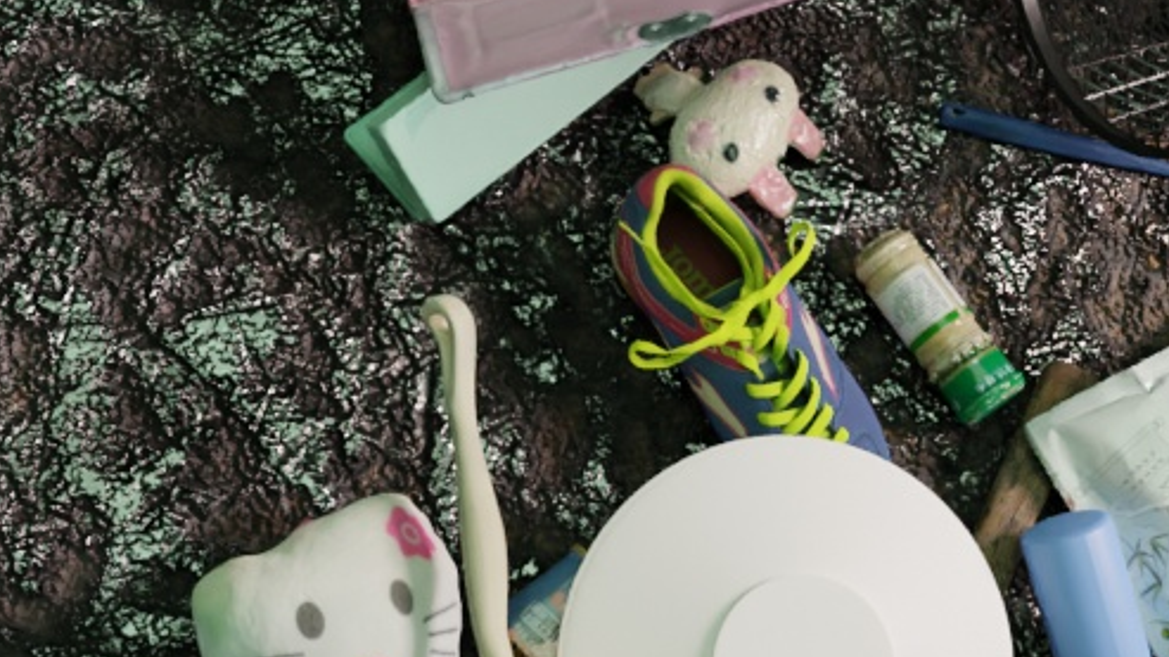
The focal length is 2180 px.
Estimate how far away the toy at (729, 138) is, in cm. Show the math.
Opposite edges: (651, 123), (815, 124)
Physical size ~ 8.8 cm
Apparent size = sqrt((815 - 651)**2 + (124 - 123)**2) = 164 px
Depth = focal length * physical size / apparent size = 2180 * 8.8 / 164 = 117.0 cm
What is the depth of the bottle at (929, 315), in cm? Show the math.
Opposite edges: (873, 239), (998, 408)
Physical size ~ 11.2 cm
Apparent size = sqrt((998 - 873)**2 + (408 - 239)**2) = 210 px
Depth = focal length * physical size / apparent size = 2180 * 11.2 / 210 = 116.3 cm
